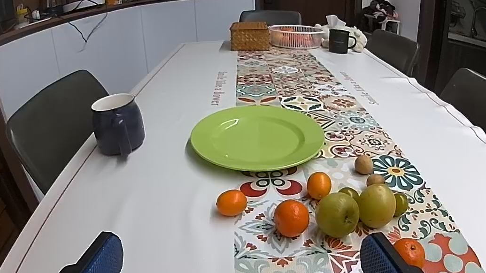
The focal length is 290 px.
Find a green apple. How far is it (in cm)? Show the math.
Pixel: (336, 214)
Edge pixels: (335, 238), (339, 192)
Size in the image = sqrt((339 - 335)**2 + (238 - 192)**2) = 46 px
Actual size ~ 4.9 cm
Depth = focal length * actual size / size in the image = 290 * 4.9 / 46 = 30.9 cm
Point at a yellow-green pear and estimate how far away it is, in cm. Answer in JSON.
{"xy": [376, 205], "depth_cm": 29.3}
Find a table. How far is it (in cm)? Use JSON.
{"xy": [160, 219], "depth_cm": 33.7}
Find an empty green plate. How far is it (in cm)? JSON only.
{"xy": [258, 138], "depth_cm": 48.9}
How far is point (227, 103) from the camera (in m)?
0.641
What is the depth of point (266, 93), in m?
0.685
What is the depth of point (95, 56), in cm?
134.3
